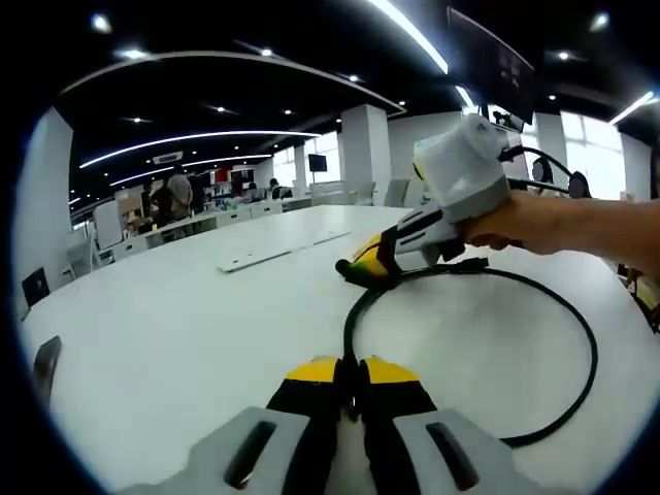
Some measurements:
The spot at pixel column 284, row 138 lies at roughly 5.37 meters from the camera.
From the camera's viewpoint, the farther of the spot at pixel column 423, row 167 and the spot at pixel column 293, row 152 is the spot at pixel column 293, row 152.
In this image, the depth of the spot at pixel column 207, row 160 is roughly 4.89 meters.
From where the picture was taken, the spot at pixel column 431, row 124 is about 4.01 meters away.
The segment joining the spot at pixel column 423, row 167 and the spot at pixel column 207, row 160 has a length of 6.73 meters.
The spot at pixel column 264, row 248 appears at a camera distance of 0.43 meters.
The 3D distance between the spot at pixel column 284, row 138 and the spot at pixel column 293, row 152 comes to 0.53 meters.
